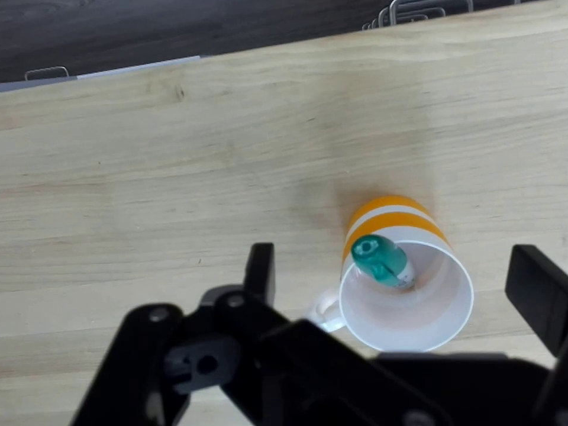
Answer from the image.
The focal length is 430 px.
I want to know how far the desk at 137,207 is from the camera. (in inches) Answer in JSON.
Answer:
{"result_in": 12.8}
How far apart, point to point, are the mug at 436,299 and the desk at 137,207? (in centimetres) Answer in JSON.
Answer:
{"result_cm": 21.9}
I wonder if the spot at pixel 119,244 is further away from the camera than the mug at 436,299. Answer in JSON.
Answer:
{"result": true}
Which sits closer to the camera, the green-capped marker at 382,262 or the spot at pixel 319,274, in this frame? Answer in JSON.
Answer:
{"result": "green-capped marker at 382,262"}
